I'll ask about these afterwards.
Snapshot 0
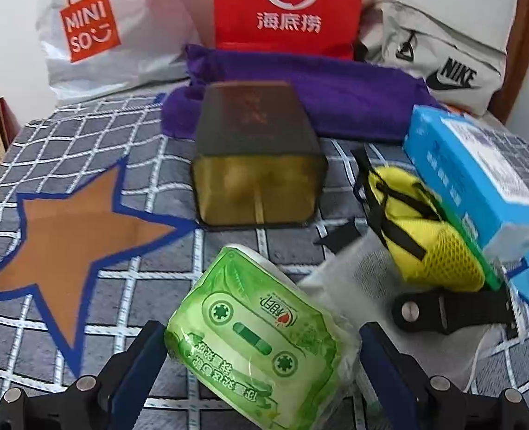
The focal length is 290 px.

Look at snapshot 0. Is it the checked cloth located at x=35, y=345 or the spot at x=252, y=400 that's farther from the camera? checked cloth located at x=35, y=345
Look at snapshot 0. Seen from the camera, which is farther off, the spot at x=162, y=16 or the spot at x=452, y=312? spot at x=162, y=16
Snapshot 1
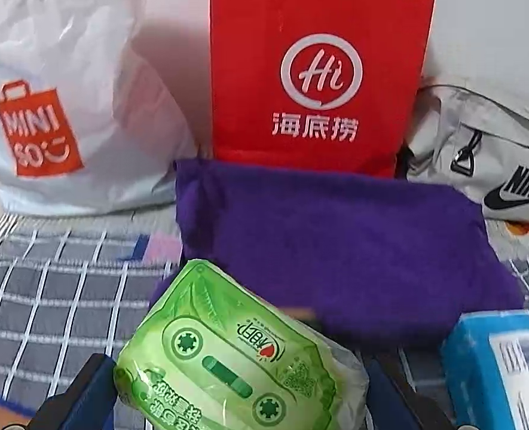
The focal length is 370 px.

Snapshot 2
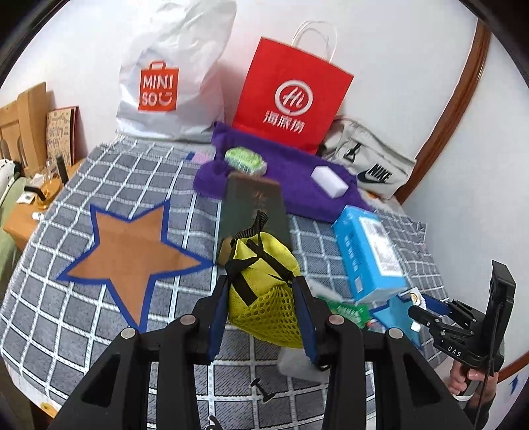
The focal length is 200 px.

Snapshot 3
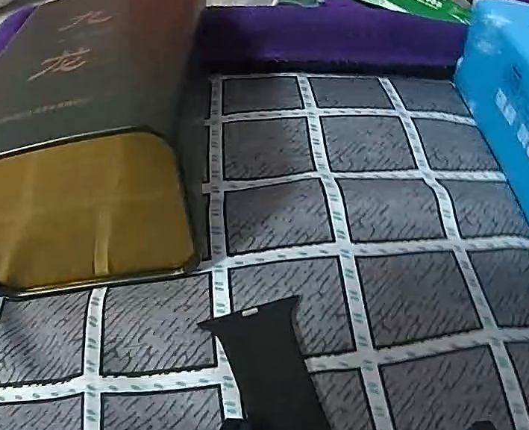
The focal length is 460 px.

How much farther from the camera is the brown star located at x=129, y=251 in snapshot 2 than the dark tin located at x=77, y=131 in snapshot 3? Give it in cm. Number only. 10.3
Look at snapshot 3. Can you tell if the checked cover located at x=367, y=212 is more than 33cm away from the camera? No
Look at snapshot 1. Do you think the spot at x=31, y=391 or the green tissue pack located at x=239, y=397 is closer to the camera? green tissue pack located at x=239, y=397
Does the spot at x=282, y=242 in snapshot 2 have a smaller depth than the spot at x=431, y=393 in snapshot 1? Yes
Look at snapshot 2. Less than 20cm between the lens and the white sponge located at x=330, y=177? No
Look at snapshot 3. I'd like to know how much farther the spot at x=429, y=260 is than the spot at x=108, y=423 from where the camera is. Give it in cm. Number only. 3.5
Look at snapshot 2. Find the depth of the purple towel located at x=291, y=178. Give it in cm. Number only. 42.4
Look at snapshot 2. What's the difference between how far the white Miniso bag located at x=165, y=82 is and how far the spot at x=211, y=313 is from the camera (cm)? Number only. 17.6
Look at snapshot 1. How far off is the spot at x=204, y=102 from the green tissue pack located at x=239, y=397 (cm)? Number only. 44.6
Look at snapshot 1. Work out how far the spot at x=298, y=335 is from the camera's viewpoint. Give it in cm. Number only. 10.2
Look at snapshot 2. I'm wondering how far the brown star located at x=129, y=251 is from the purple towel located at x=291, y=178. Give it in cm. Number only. 33.9
